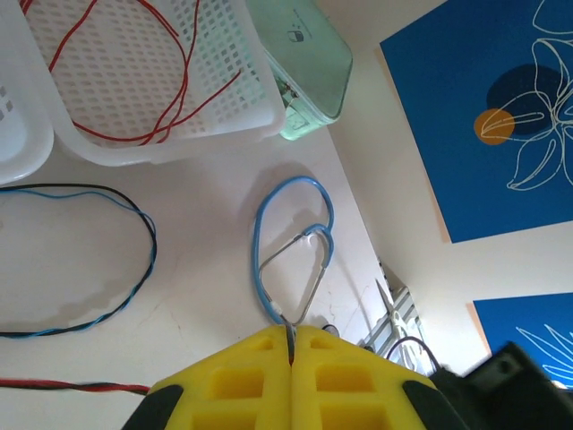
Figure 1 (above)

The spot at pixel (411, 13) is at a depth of 24.7 inches.
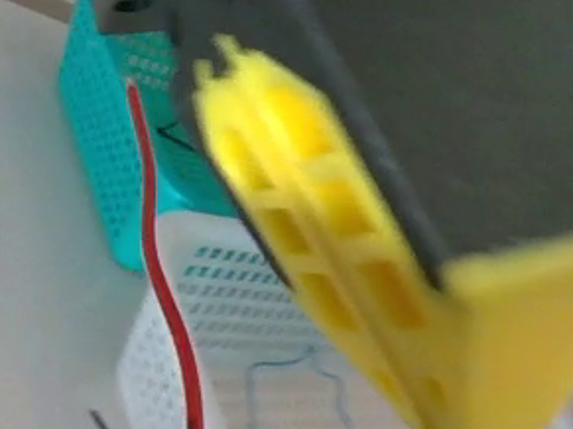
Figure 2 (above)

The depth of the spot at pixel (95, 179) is 21.3 inches.
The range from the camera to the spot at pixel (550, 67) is 3.3 inches.
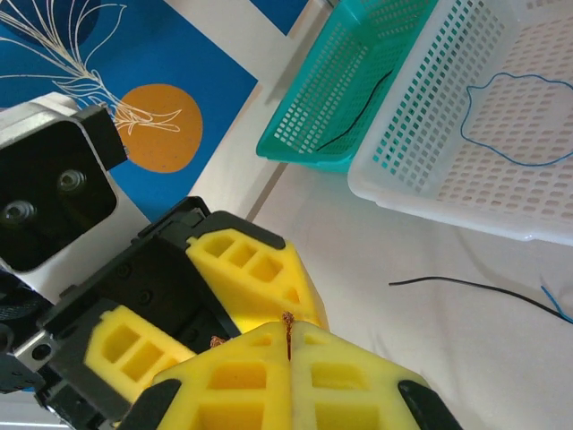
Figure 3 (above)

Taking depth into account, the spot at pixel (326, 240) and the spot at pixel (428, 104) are 9.2 inches apart.
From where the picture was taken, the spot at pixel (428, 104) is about 16.5 inches away.
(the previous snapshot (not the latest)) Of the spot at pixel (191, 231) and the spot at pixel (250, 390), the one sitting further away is the spot at pixel (250, 390).
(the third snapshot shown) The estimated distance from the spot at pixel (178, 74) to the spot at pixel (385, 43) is 15.2 inches.
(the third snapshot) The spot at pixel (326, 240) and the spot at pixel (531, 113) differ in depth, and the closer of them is the spot at pixel (531, 113).
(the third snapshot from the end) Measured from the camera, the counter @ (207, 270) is 16.7 inches away.
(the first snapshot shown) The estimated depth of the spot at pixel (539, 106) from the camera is 21.8 inches.
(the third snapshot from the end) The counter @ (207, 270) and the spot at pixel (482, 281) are 21.4 inches apart.
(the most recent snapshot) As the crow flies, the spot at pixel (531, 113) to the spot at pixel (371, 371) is 16.5 inches.
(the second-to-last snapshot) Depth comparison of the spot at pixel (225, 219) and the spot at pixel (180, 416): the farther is the spot at pixel (225, 219).
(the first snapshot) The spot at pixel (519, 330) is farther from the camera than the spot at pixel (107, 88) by 10.9 inches.
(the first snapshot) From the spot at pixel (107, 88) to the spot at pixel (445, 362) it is 32.0 inches.
